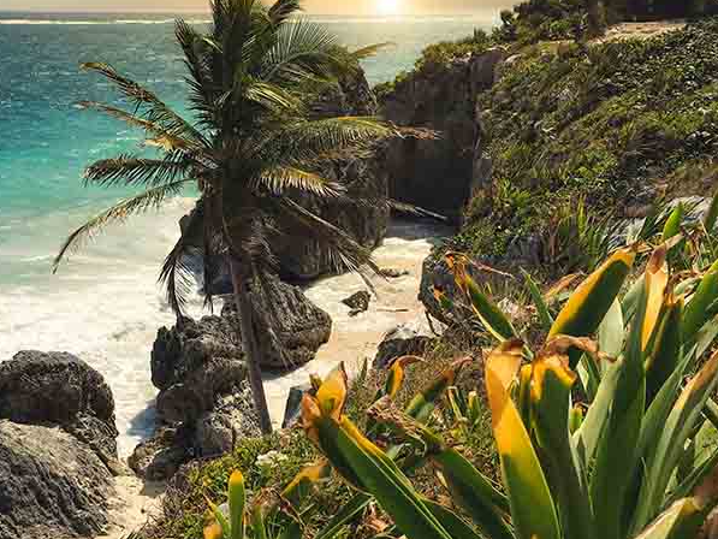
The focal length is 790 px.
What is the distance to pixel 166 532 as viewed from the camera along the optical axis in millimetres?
5502

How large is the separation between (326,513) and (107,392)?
10149 millimetres

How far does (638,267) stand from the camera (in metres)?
7.09

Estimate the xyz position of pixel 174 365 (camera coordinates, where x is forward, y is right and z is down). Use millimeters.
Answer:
(15245, -3629, 1889)

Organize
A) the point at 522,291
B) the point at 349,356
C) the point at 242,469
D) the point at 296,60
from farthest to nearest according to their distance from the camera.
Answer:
the point at 349,356, the point at 296,60, the point at 522,291, the point at 242,469

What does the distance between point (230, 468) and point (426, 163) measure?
26.1m

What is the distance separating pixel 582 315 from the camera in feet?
8.49

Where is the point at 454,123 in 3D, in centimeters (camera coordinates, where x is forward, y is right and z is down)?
(3044, 353, -553)

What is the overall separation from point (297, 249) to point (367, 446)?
22.3 m

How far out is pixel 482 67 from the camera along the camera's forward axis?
29.4m

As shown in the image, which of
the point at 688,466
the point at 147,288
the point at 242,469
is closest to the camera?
the point at 688,466

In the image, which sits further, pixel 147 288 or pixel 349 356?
pixel 147 288

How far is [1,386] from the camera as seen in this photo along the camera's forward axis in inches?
486

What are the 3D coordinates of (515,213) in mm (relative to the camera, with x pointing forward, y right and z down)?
(15959, 3033, -1099)

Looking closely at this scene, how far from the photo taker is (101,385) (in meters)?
13.5

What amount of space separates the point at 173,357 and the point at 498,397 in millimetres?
14341

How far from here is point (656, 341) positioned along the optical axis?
2561mm

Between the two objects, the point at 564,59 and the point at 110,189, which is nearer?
the point at 564,59

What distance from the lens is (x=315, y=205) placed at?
26.1 m

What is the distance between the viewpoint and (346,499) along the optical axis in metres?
4.50

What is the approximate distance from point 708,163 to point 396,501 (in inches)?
524

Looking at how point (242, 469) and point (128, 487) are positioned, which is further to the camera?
point (128, 487)

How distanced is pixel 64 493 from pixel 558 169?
11377 mm
